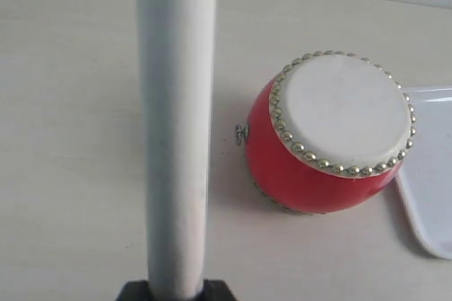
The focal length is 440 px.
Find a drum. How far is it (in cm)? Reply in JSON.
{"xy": [329, 130], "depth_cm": 35.5}
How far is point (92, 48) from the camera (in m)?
0.506
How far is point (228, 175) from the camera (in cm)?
45.3
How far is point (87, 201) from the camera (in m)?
0.431
